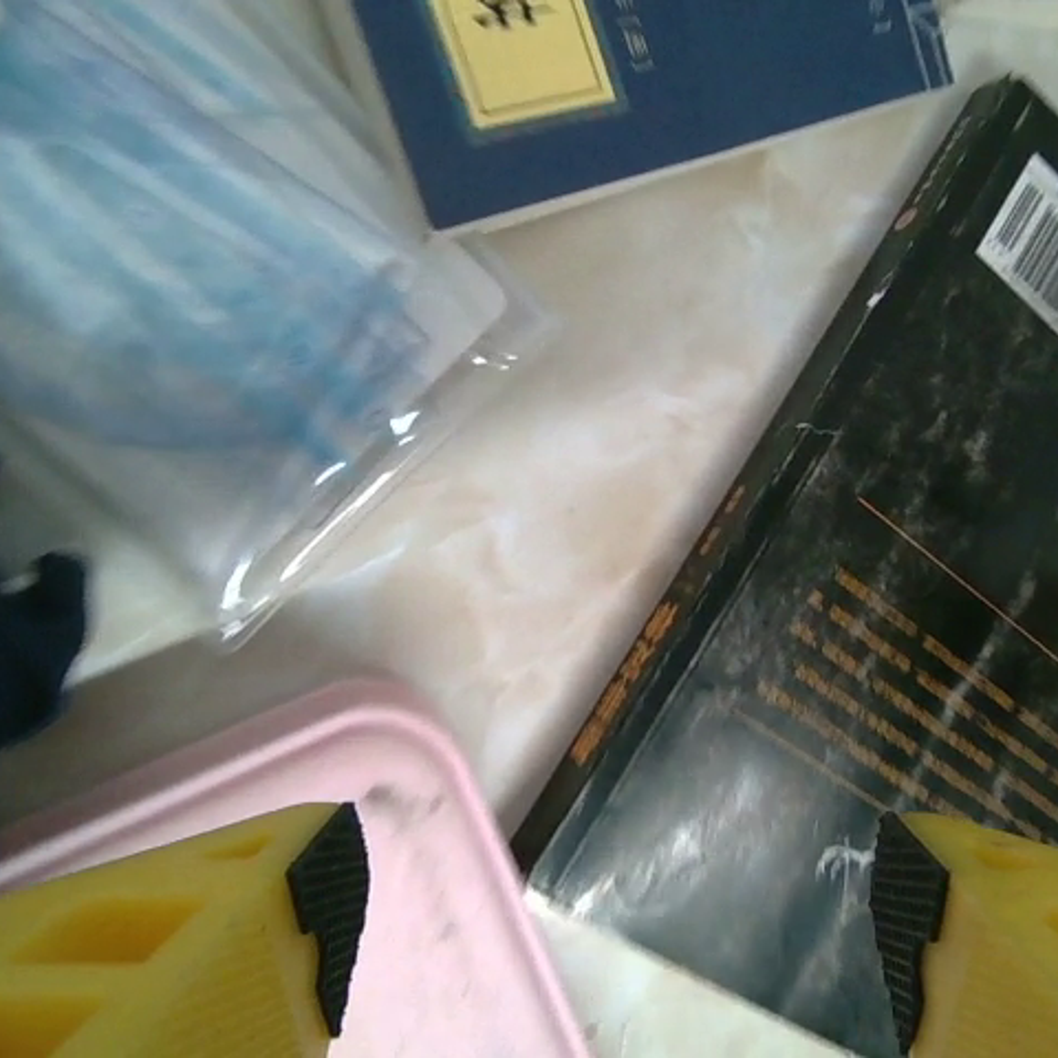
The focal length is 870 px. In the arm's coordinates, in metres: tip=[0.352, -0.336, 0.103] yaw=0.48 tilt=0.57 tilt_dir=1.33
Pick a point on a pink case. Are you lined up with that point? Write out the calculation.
Pink case: at (455, 979)
Where the gripper would land: (452, 692)
Gap right in the image ≈ 0.001 m
Gap up in the image ≈ -0.059 m
Image right, in the arm's axes = (cos(yaw), sin(yaw)) = (cos(0.48), sin(0.48)) = (0.887, 0.462)
Image up, in the arm's axes = (-sin(yaw), cos(yaw)) = (-0.462, 0.887)
Move = gap right × image right + gap up × image up = 0.001 × (0.887, 0.462) + (-0.059) × (-0.462, 0.887) = (0.028, -0.052) m
New position = tip + move = (0.352, -0.336) + (0.028, -0.052) = (0.380, -0.388) m
Length of the move = √(0.028² + (-0.052)²) = 0.059 m
Lined up (within 0.02 m)? 0.059 ≥ 0.02, so no
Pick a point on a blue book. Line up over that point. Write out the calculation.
Blue book: at (523, 104)
Where the gripper would land: (452, 692)
Gap right in the image ≈ 0.010 m
Gap up in the image ≈ 0.110 m
Image right, in the arm's axes = (cos(yaw), sin(yaw)) = (cos(0.48), sin(0.48)) = (0.887, 0.462)
Image up, in the arm's axes = (-sin(yaw), cos(yaw)) = (-0.462, 0.887)
Move = gap right × image right + gap up × image up = 0.010 × (0.887, 0.462) + 0.110 × (-0.462, 0.887) = (-0.042, 0.102) m
New position = tip + move = (0.352, -0.336) + (-0.042, 0.102) = (0.310, -0.234) m
Length of the move = √((-0.042)² + 0.102²) = 0.110 m
Lined up before the move (within 0.02 m)? 0.110 ≥ 0.02, so no
